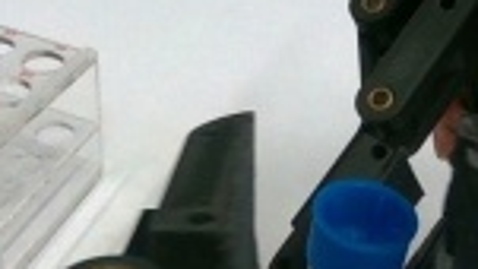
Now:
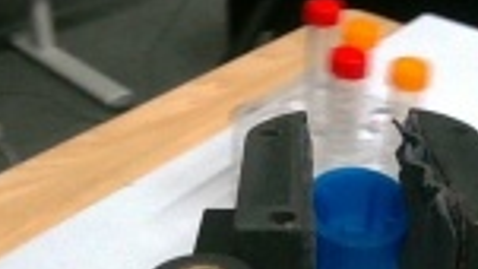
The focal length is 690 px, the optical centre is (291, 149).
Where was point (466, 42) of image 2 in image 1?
out of view
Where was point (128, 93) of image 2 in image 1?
out of view
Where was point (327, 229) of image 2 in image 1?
on the gripper
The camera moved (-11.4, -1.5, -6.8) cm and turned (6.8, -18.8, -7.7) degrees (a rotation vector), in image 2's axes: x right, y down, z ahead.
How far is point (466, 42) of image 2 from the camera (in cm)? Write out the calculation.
Match in image 1: out of view, so can't triangulate
Estimated depth ≈ 66.6 cm
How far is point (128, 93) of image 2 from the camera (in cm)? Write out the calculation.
Match in image 1: out of view, so can't triangulate
Estimated depth ≈ 176.5 cm
